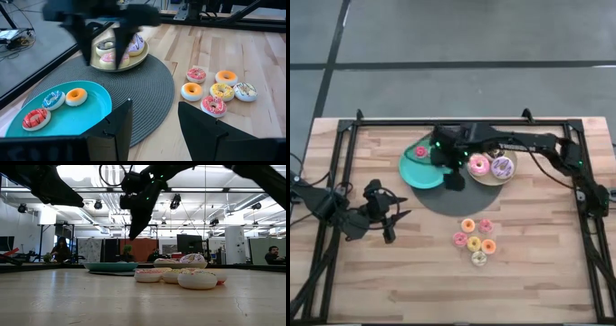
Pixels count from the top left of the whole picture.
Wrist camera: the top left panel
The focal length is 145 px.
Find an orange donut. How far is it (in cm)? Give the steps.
Pixel: (75, 95)
Opposite edges: (65, 97), (86, 97)
Span in the image = 86 - 65 = 21 px
Physical span ≈ 4.6 cm
Distance = focal length · physical span / span in the image = 145 · 4.6 / 21 = 31.8 cm
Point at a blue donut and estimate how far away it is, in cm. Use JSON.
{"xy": [53, 99], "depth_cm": 31.8}
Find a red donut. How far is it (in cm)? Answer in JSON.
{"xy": [36, 118], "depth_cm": 28.6}
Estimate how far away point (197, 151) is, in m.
0.079
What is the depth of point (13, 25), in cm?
301.1
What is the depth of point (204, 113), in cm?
8.4
